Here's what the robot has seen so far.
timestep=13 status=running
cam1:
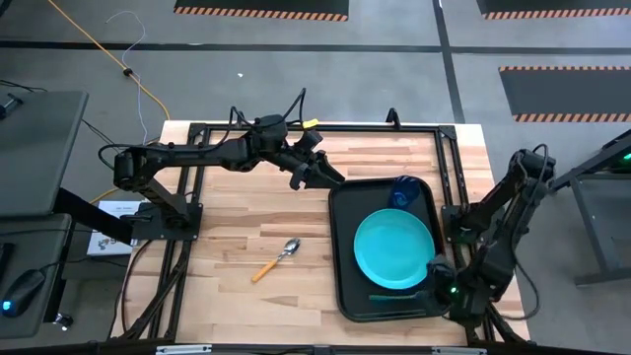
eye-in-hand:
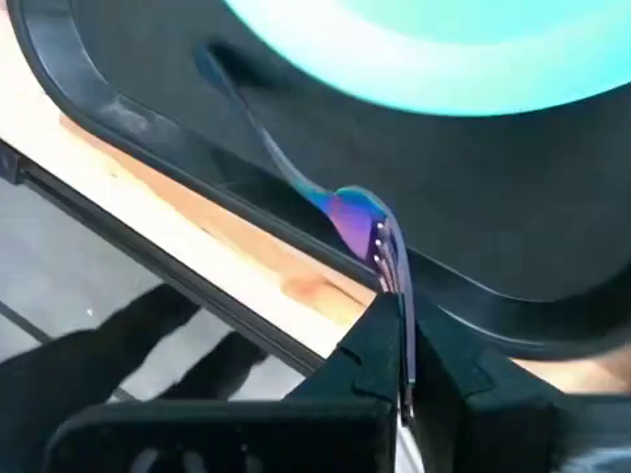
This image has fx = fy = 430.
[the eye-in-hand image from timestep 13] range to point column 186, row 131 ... 258 mm
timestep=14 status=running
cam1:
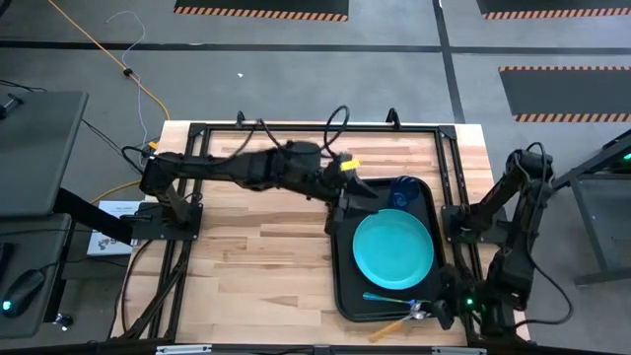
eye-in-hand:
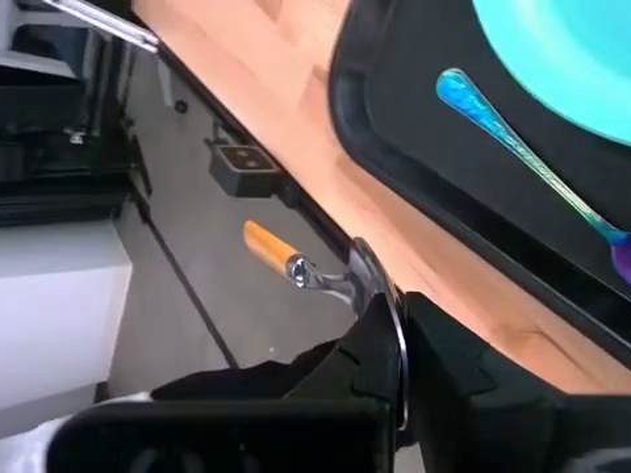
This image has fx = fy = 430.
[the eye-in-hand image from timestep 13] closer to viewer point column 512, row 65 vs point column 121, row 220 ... point column 512, row 65
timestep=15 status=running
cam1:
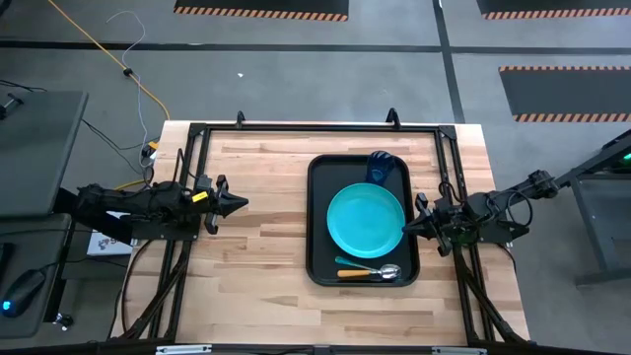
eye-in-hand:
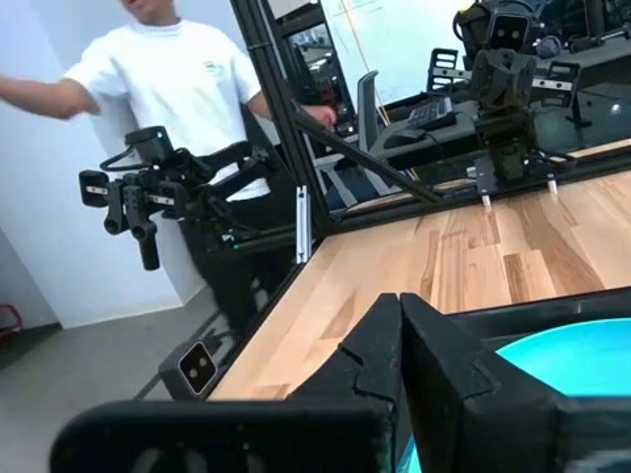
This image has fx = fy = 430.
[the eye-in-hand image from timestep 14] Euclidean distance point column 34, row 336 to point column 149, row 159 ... 1401 mm
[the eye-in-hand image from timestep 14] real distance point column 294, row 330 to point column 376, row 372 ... 1782 mm
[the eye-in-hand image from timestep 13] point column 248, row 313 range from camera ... 284 mm
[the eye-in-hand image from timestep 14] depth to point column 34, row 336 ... 2987 mm
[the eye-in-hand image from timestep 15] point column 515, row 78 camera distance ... 472 mm
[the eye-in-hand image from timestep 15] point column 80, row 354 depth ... 3161 mm
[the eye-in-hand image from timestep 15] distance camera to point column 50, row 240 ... 3319 mm
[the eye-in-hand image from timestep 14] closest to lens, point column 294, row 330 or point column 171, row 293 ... point column 294, row 330
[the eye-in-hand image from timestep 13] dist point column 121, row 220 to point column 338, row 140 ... 165 mm
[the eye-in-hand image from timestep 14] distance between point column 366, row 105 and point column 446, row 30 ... 81 mm
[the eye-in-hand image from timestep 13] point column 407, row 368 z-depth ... 88 mm
